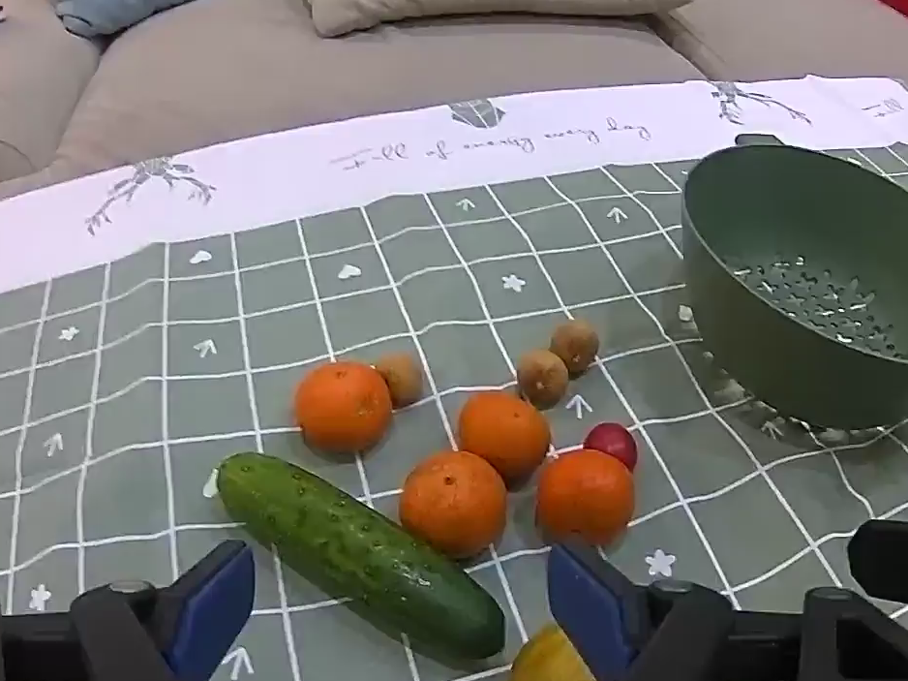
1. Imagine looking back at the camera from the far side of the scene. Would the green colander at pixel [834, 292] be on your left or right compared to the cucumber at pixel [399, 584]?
left
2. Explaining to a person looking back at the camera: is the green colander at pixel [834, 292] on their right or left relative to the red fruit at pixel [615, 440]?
left
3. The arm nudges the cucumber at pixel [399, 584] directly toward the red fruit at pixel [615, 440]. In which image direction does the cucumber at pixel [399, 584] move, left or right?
right
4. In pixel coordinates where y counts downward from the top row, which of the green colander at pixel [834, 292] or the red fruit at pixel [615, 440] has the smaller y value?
the green colander
